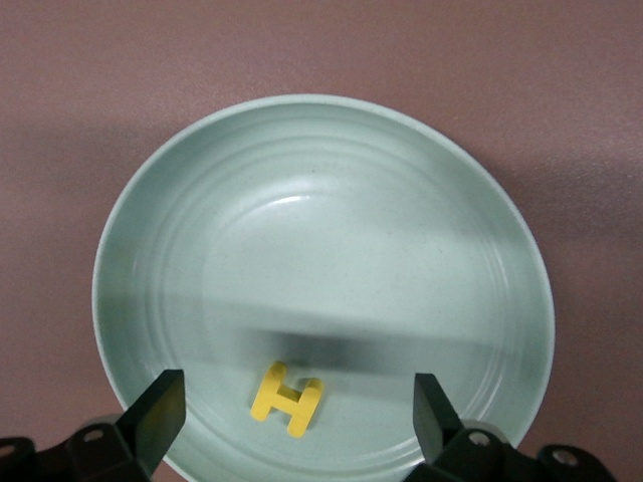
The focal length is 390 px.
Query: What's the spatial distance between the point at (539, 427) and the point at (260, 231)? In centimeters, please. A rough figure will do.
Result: 16 centimeters.
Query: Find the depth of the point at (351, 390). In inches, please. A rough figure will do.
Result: 8 inches.
